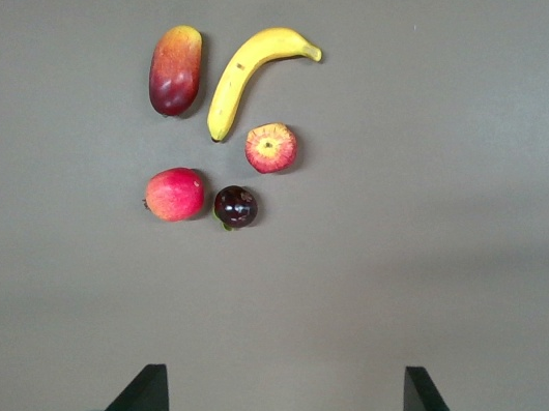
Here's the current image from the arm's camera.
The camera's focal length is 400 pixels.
The small dark round fruit at (235, 205) lies ahead of the gripper tips, along the gripper axis, by 397 mm.
In the gripper's forward direction, the gap from the tips to the pinkish-red round fruit at (175, 192) measures 385 mm.
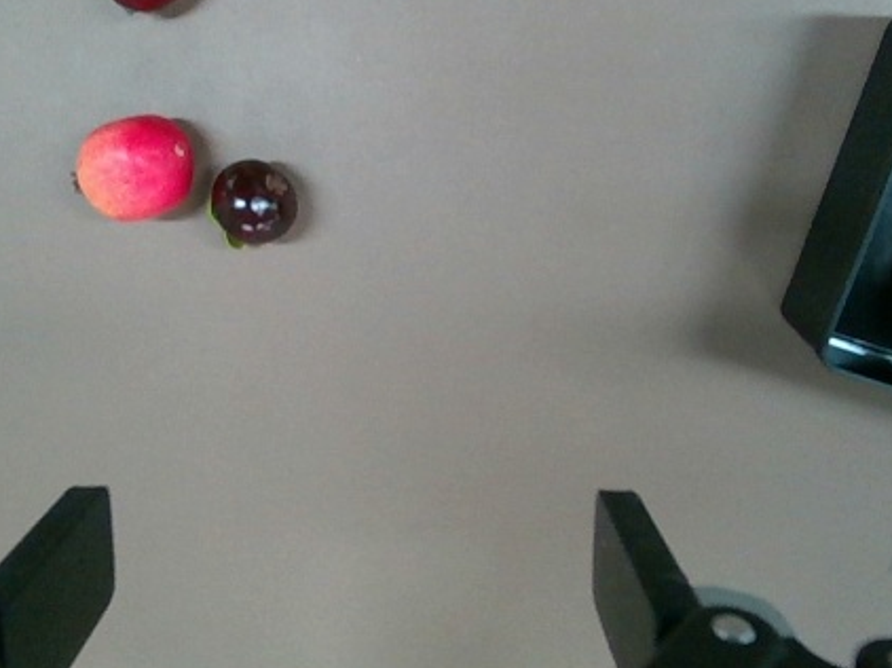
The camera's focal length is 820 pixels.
The small dark round fruit at (254, 201) lies ahead of the gripper tips, along the gripper axis, by 401 mm.
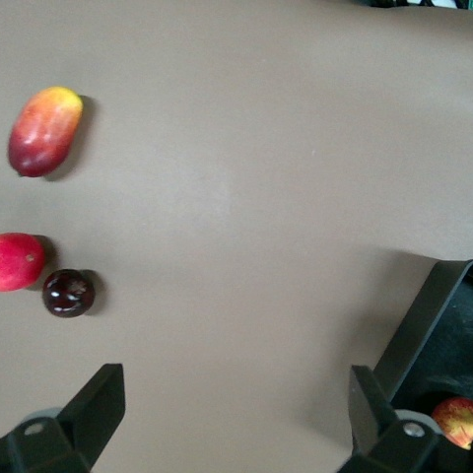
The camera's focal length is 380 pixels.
The apple at (6, 261) lies ahead of the gripper tips, along the gripper axis, by 286 mm.
